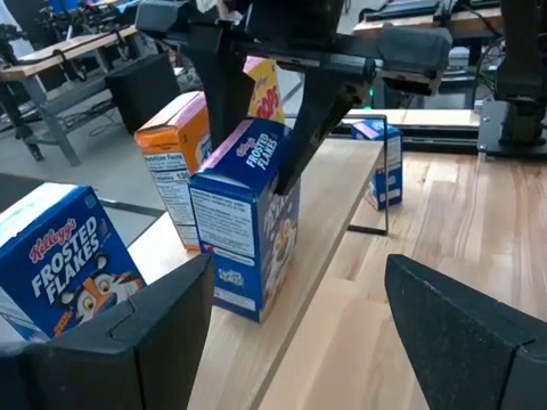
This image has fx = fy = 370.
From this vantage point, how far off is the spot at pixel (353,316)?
42.9 centimetres
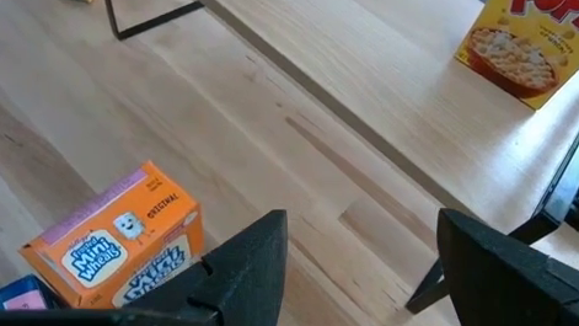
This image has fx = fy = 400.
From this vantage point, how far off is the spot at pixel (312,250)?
34.6 centimetres
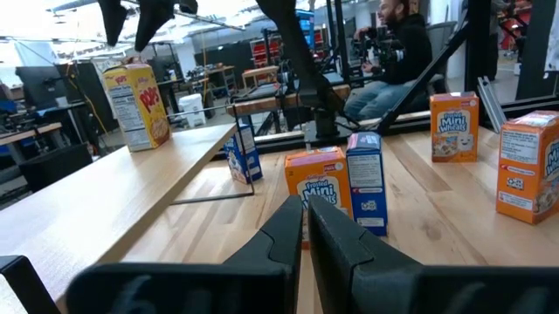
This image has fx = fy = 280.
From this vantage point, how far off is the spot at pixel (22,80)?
334.3 centimetres
